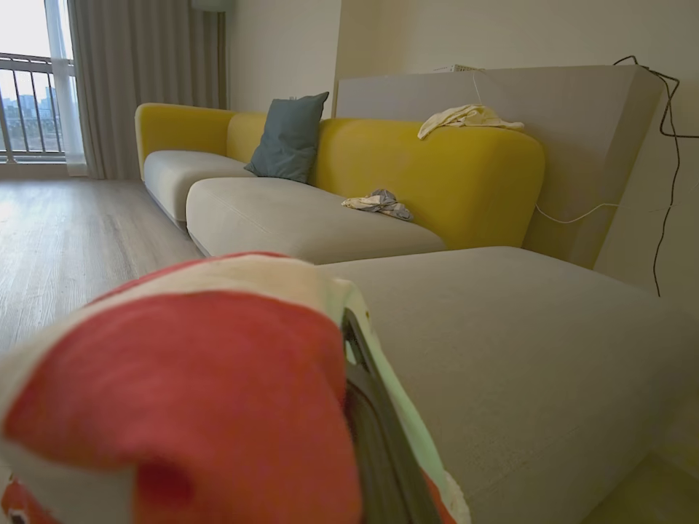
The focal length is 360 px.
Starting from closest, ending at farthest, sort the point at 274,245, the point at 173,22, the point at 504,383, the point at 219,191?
1. the point at 504,383
2. the point at 274,245
3. the point at 219,191
4. the point at 173,22

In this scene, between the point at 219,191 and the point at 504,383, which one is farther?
the point at 219,191

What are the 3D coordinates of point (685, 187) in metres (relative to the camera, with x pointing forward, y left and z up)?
(1.161, -1.041, 0.232)

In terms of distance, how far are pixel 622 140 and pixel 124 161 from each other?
3.540 metres

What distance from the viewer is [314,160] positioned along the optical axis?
177.2 centimetres

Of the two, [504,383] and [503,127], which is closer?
[504,383]

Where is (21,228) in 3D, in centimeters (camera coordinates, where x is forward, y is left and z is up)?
(170.7, 167.4, 17.0)

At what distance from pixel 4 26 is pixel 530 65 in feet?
11.813

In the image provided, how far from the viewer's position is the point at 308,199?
1272 millimetres

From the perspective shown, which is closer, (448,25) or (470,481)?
(470,481)

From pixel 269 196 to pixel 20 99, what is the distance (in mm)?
2934

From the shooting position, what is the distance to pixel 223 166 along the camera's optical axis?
77.31 inches

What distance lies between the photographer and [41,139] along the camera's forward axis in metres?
2.837

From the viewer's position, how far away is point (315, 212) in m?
1.105

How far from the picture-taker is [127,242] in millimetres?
1685

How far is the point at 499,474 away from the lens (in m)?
0.332

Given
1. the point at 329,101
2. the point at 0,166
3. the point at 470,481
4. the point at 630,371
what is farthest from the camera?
the point at 0,166

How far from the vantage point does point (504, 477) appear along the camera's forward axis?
33.2cm

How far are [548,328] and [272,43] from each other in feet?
9.426

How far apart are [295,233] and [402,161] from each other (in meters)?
0.582

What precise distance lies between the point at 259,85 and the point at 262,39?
335mm

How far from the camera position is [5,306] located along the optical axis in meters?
1.070

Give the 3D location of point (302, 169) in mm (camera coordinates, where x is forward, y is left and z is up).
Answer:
(1738, 227, 443)
